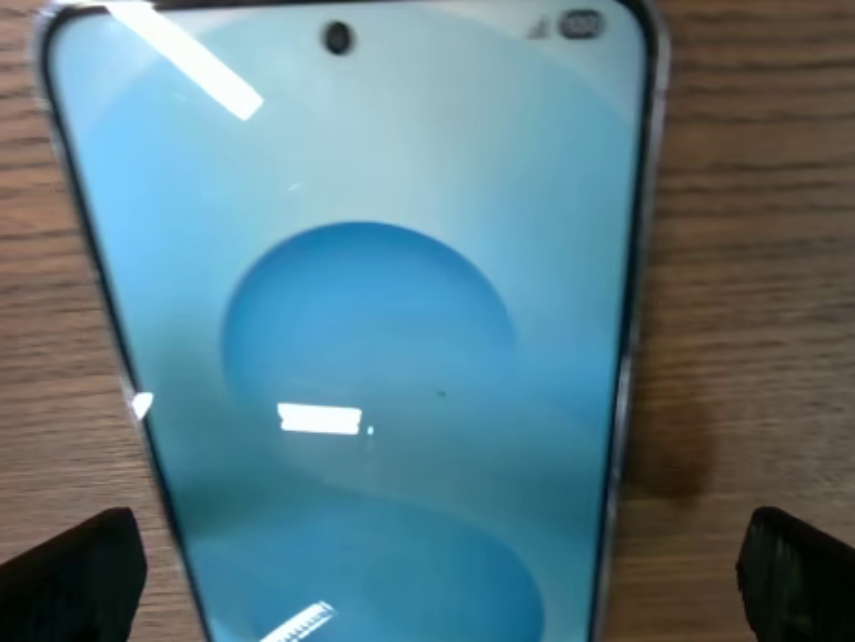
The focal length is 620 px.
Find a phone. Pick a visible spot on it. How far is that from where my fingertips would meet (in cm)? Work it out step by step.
Where the fingertips would meet: pixel (440, 541), depth: about 9.5 cm
Phone: pixel (358, 149), depth: about 7.9 cm
Forward = object depth - fingertip depth = 7.9 - 9.5 = -1.6 cm
Right of the fingertips: about -1.0 cm
Down from the fingertips: about -5.6 cm
Distance = sqrt(forward^2 + right^2 + down^2) = sqrt((-1.6)^2 + (-1.0)^2 + (-5.6)^2) = 5.9 cm
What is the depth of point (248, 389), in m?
0.094
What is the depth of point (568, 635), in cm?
11.7
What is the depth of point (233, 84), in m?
0.075
